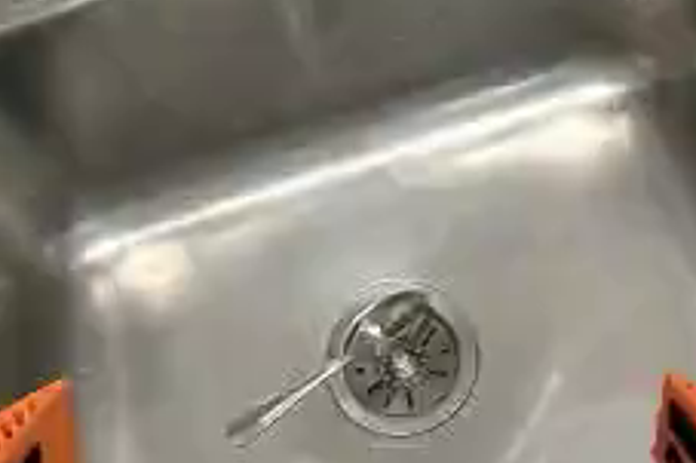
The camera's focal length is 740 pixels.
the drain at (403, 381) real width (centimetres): 10.9
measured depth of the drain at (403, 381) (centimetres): 53.1
